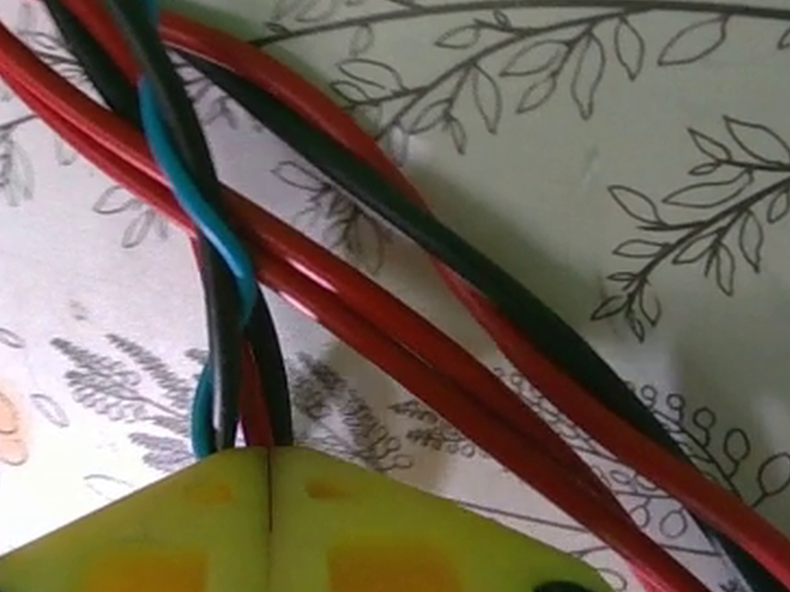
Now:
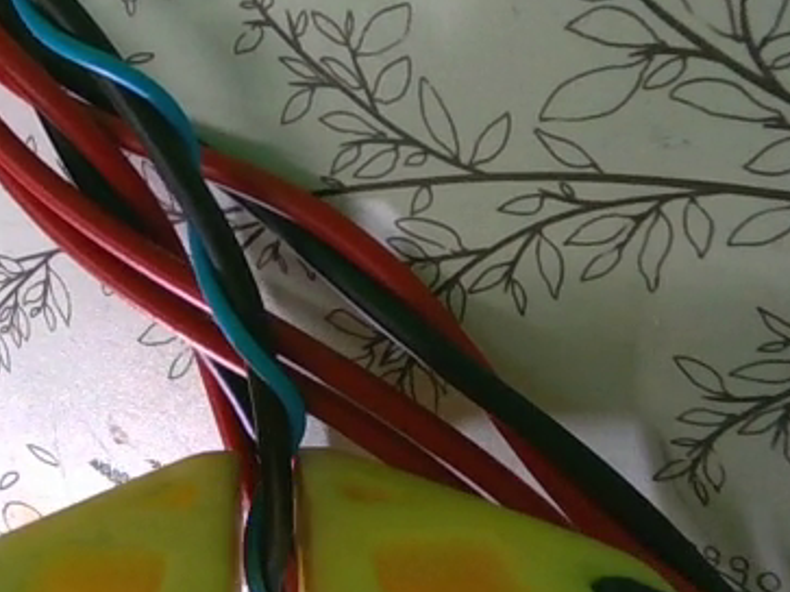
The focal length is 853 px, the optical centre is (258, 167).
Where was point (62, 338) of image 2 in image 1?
[22, 213]
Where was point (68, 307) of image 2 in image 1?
[29, 181]
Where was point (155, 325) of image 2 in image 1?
[111, 192]
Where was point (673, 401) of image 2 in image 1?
[609, 233]
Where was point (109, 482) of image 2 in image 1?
[71, 360]
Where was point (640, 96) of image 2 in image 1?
out of view
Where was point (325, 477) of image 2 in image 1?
on the gripper
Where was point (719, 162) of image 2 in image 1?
out of view
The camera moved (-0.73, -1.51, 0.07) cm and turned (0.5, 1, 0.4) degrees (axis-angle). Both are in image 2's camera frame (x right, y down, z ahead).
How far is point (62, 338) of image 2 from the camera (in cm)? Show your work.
Same point in image 1: (22, 213)
Lens distortion: small
Without the rotation = (22, 213) rotated by (-0.5, -1, -0.4) degrees = (6, 222)
Disparity in y = 222 - 338 = -116 px
Pixels from centre = 222 - 167 = 55 px
Depth = (focal length * move down - pixels from centre * move ahead) / disparity = (853 * (-1.51) - 55 * 0.07) / (-116) = (-1288.03 - 3.85) / (-116) = -1291.88 / (-116) = 11.1 cm
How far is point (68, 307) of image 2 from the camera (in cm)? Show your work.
Same point in image 1: (29, 181)
Lens distortion: small
Without the rotation = (29, 181) rotated by (-0.5, -1, -0.4) degrees = (13, 190)
Disparity in y = 190 - 307 = -117 px
Pixels from centre = 190 - 167 = 23 px
Depth = (focal length * move down - pixels from centre * move ahead) / disparity = (853 * (-1.51) - 23 * 0.07) / (-117) = (-1288.03 - 1.61) / (-117) = -1289.64 / (-117) = 11.0 cm
